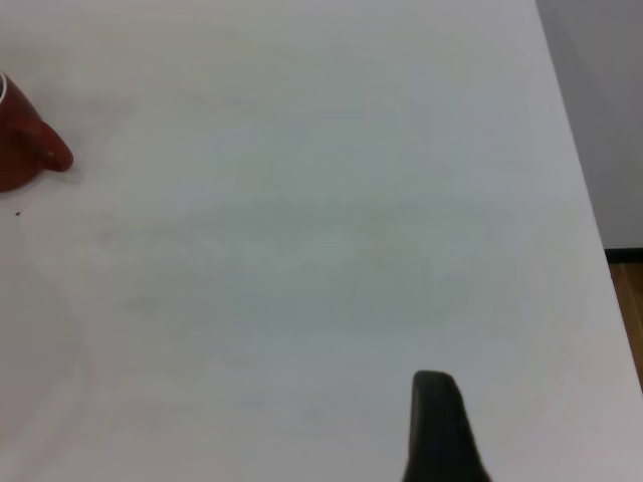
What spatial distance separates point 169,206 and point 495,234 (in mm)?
236

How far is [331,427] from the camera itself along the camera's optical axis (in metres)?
0.37

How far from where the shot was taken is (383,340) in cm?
40.0

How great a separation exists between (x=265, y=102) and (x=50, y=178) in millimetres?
171

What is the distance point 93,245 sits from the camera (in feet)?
1.39

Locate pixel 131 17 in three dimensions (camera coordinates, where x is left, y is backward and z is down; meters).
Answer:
(0.158, -0.527, -0.196)

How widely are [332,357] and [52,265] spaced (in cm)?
19.8

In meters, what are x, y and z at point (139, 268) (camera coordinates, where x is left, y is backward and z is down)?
(0.120, -0.417, 0.015)

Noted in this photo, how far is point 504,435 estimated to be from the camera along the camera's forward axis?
0.38 m

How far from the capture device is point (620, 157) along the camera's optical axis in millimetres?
917

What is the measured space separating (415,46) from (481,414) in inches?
12.21

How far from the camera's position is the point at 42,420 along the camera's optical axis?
1.209ft

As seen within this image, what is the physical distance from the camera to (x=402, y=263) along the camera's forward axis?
1.401ft

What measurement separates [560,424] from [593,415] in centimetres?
2.3

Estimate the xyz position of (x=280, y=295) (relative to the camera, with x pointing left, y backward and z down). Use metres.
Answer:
(0.024, -0.412, 0.034)

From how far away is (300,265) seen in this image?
1.388ft

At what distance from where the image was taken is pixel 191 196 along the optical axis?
0.45 meters

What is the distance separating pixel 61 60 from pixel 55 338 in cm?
23.9

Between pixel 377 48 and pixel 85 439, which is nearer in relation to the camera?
pixel 85 439

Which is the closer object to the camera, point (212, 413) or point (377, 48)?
point (212, 413)
